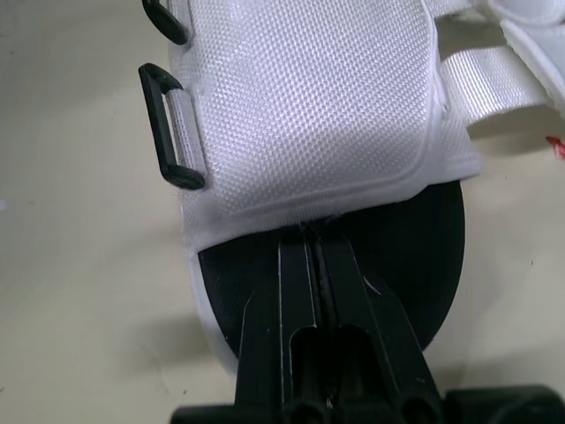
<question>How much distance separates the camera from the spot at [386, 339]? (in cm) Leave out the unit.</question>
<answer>6.1</answer>
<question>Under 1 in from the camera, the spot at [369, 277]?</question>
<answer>no</answer>
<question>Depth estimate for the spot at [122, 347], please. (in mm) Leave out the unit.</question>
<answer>107</answer>
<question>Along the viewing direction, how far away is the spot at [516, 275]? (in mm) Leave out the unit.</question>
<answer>115</answer>
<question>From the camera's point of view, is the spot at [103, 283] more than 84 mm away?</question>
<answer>yes</answer>
